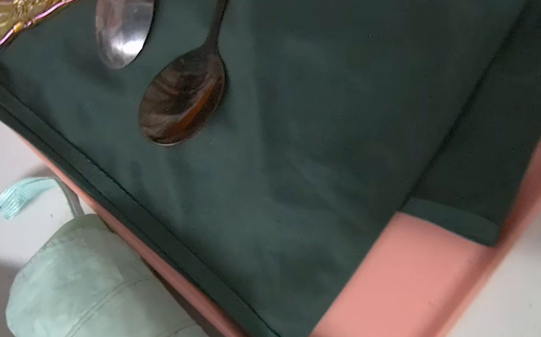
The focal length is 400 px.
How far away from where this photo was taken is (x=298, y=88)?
197 millimetres

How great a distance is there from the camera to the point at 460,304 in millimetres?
162

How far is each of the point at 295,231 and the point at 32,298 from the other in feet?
0.393

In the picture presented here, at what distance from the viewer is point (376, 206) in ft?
0.576

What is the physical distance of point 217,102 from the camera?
0.205 meters

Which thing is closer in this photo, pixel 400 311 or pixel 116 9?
pixel 400 311

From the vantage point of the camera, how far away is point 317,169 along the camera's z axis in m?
0.187

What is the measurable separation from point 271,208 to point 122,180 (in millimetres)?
84

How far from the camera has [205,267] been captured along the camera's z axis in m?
0.198

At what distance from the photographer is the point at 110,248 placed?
0.188 meters

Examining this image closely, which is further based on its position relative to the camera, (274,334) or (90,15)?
(90,15)

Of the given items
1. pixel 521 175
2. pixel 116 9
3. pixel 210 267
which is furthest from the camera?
pixel 116 9

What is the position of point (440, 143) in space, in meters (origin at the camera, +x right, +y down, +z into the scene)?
(0.076, -0.010, 0.173)

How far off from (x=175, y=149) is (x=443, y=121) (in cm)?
13.0

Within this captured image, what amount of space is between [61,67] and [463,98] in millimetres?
214

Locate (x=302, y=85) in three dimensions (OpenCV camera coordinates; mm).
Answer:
(17, -36, 197)

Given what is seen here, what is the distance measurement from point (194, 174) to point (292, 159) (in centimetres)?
5.2

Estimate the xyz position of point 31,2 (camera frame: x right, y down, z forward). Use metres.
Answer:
(-0.136, -0.087, 0.249)

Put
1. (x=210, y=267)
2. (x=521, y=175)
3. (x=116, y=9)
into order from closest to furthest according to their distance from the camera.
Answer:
(x=521, y=175)
(x=210, y=267)
(x=116, y=9)

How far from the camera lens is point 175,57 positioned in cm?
22.0

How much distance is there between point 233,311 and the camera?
0.186m

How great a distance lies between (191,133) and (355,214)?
87 mm

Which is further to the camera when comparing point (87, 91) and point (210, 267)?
point (87, 91)
